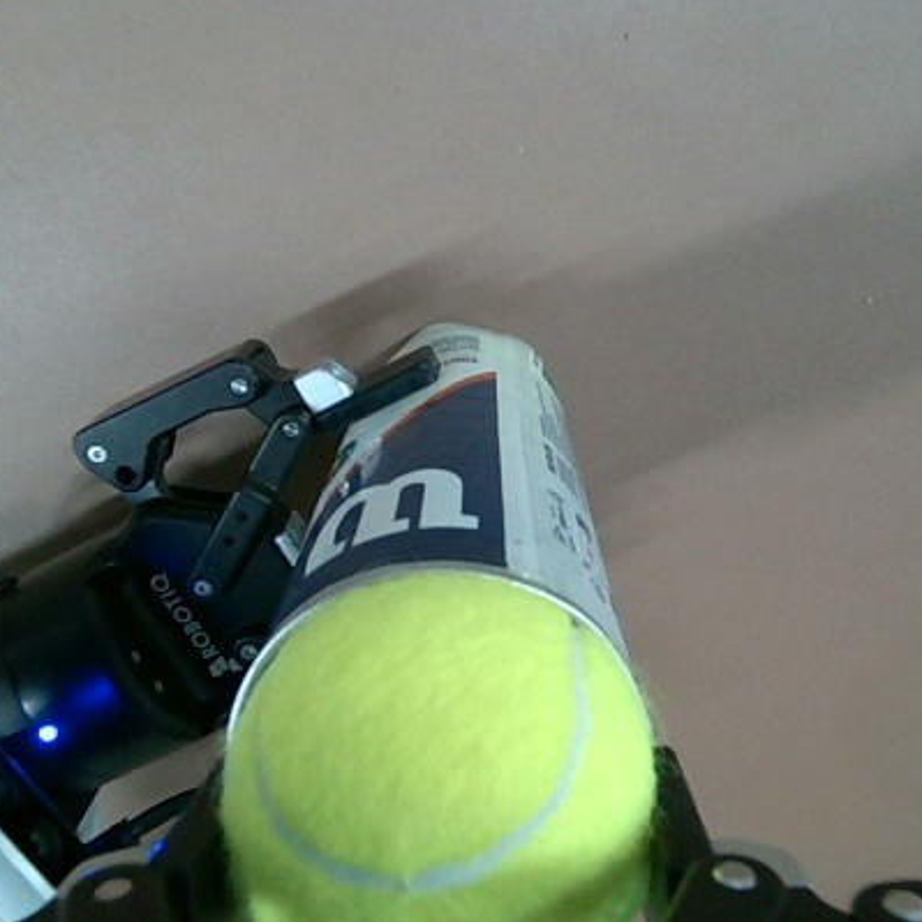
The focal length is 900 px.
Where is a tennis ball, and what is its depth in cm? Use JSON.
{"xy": [437, 802], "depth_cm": 11.3}
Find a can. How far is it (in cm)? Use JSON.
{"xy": [458, 477], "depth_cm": 18.4}
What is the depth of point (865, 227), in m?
0.33
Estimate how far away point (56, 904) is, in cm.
10.9
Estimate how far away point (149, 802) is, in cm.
41.8
